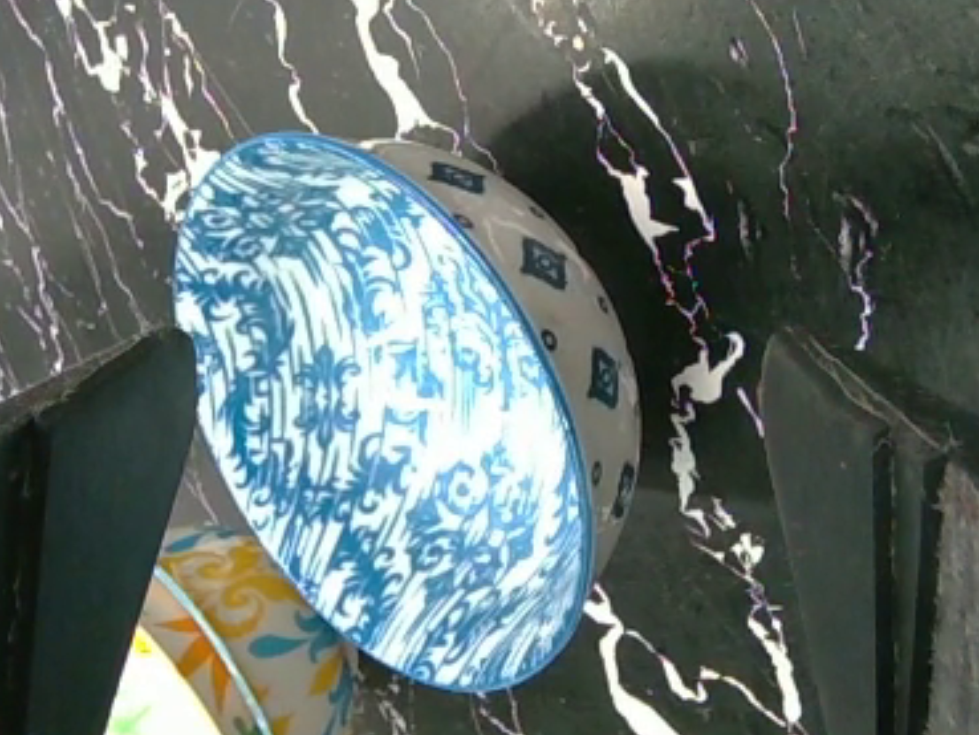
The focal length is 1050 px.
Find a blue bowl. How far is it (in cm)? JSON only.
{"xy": [404, 407], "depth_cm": 25.9}
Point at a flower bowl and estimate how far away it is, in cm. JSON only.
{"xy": [229, 725], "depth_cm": 27.5}
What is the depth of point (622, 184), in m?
0.218
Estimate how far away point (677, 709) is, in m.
0.255
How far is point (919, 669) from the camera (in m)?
0.095
